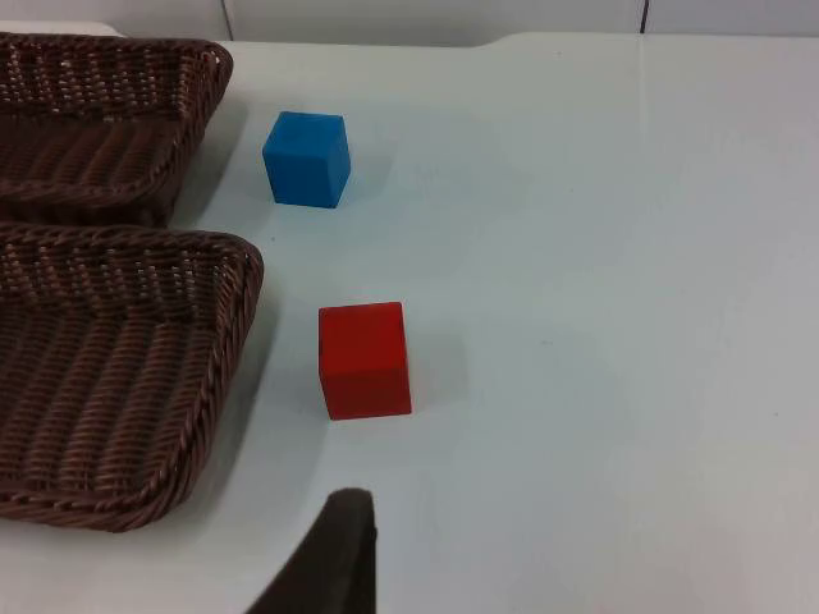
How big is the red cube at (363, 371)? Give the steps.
Real span ≈ 6.8 cm
Edges: (358, 304), (368, 418)
Apparent span = √((368 − 358)² + (418 − 304)²) = 114 px
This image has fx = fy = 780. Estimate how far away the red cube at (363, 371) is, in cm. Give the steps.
Distance = focal length × real span ÷ apparent span = 780 × 6.8 ÷ 114 = 46.5 cm
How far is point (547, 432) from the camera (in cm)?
45.4
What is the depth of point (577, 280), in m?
0.530
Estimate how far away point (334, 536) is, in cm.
9.6
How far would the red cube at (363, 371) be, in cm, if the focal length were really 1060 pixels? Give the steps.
Distance = focal length × real span ÷ apparent span = 1060 × 6.8 ÷ 114 = 63.2 cm
